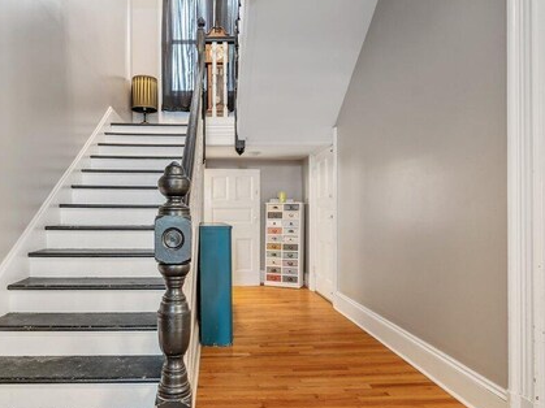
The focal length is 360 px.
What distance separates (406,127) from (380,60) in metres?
0.66

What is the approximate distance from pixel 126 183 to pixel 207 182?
1973 millimetres

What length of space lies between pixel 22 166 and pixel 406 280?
243cm

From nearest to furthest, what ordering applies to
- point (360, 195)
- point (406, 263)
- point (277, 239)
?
point (406, 263) → point (360, 195) → point (277, 239)

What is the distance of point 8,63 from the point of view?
1.69 metres

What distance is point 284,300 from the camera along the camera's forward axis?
403 centimetres

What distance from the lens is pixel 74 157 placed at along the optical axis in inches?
107

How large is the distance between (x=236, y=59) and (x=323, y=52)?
2.76ft

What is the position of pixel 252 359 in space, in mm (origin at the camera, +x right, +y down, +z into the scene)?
(-143, 990, 2308)

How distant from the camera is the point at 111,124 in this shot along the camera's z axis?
376 centimetres

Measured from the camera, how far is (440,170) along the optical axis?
2045 mm

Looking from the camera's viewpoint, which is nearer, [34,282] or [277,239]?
[34,282]

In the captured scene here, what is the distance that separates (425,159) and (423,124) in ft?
0.67

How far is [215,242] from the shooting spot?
2493mm

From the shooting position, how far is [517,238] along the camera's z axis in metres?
1.58

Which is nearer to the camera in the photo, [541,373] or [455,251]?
[541,373]

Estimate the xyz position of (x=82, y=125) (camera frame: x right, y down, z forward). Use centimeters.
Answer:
(-169, -70, 291)

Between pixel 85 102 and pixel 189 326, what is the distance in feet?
8.76

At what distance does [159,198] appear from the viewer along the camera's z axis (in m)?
2.62

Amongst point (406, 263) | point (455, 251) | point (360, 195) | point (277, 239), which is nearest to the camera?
point (455, 251)

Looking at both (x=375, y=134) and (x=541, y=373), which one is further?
(x=375, y=134)

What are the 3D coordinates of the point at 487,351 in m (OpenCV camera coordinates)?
(0.91, 0.64, 1.74)

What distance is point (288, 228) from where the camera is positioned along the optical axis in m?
4.80
